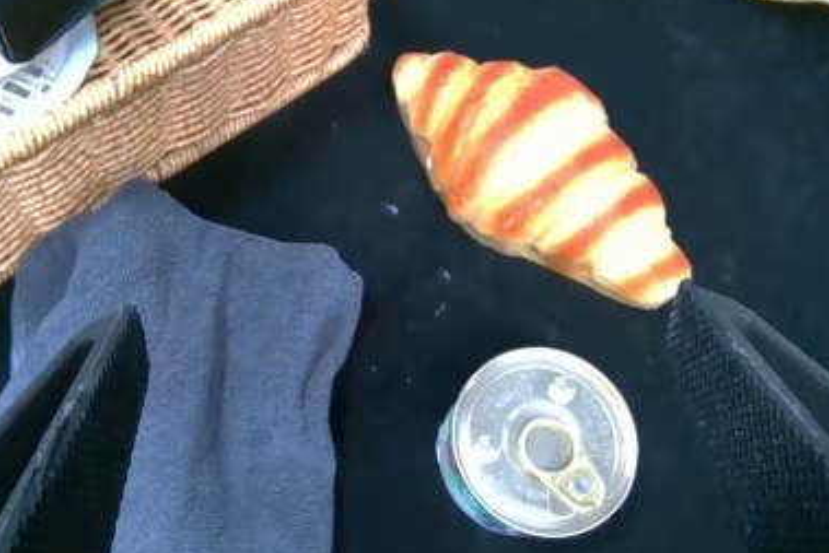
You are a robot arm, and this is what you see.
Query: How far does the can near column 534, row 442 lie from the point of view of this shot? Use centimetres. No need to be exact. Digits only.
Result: 25
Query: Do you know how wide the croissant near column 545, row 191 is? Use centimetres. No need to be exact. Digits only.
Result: 7
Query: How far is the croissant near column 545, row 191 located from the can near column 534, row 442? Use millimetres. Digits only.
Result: 102
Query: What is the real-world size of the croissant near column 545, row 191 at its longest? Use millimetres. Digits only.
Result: 123
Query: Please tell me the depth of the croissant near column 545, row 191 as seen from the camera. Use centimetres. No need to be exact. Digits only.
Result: 28
